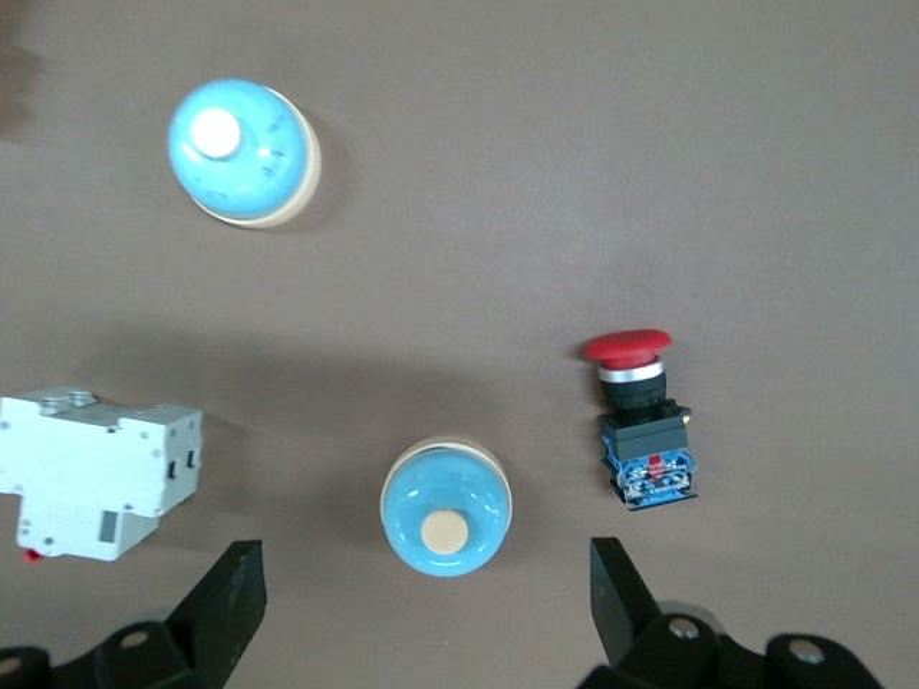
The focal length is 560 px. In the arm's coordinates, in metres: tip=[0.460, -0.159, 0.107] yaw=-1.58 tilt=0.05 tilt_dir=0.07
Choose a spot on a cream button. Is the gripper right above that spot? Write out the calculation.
Cream button: at (444, 517)
Spot straight below the gripper: (437, 468)
Offset right in the image ~ 0.003 m
Offset up in the image ~ -0.019 m
Image right, in the arm's axes = (cos(yaw), sin(yaw)) = (cos(-1.58), sin(-1.58)) = (-0.009, -1.000)
Image up, in the arm's axes = (-sin(yaw), cos(yaw)) = (1.000, -0.009)
Move = offset right * image right + offset up * image up = 0.003 * (-0.009, -1.000) + (-0.019) * (1.000, -0.009) = (-0.019, -0.003) m
Target = tip + move = (0.460, -0.159) + (-0.019, -0.003) = (0.441, -0.162) m
Length of the move = sqrt((-0.019)**2 + (-0.003)**2) = 0.019 m
Lined up (within 0.02 m)? 0.019 < 0.02, so yes
